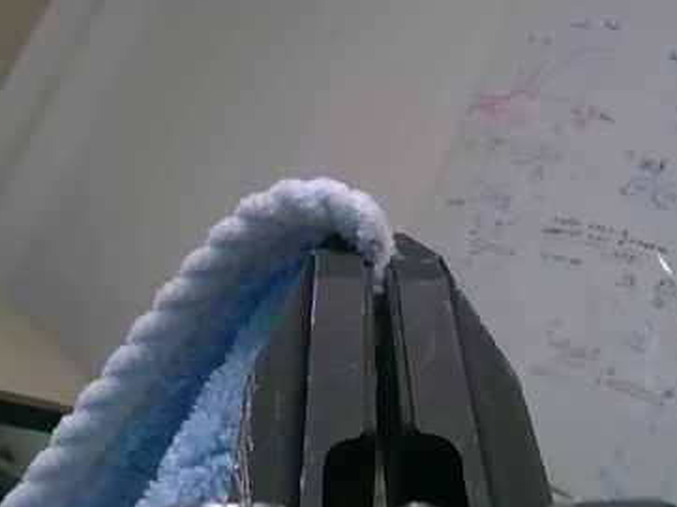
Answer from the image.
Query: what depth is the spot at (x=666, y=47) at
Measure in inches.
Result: 54.0 in
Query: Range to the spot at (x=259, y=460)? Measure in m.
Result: 0.081 m
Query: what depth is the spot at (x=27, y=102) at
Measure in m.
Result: 2.443 m
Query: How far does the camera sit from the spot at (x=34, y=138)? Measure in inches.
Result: 96.5 in
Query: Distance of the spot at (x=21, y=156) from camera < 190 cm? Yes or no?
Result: no
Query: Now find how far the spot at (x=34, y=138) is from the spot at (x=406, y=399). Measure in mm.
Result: 2618 mm
